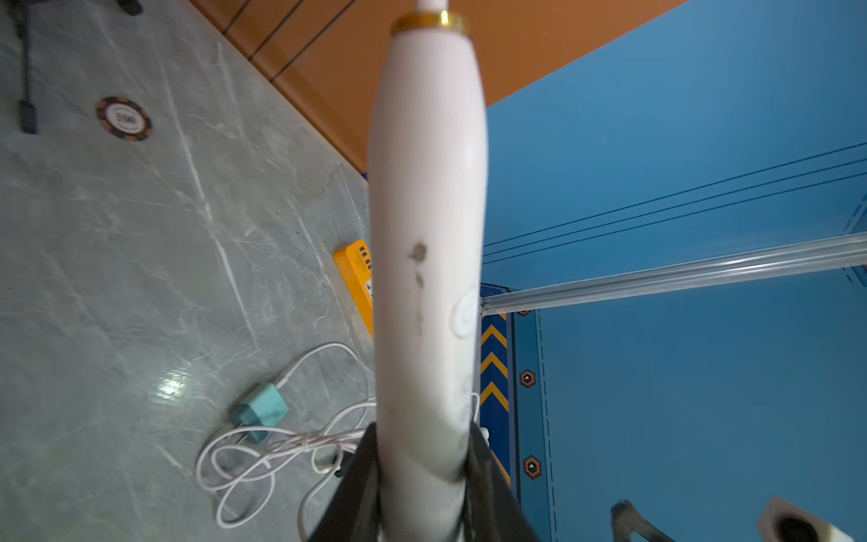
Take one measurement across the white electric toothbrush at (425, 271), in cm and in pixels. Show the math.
Real size ~ 2.0 cm
Edge pixels: (373, 271), (481, 271)
Size in the image = 481 - 373 = 108 px
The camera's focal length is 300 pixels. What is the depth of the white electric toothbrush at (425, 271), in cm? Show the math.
Distance from the camera = focal length * real size / size in the image = 300 * 2.0 / 108 = 5.6 cm
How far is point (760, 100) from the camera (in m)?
0.42
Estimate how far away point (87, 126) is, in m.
0.27
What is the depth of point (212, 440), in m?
0.31
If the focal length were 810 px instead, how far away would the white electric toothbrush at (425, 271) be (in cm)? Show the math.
Distance from the camera = focal length * real size / size in the image = 810 * 2.0 / 108 = 15.0 cm
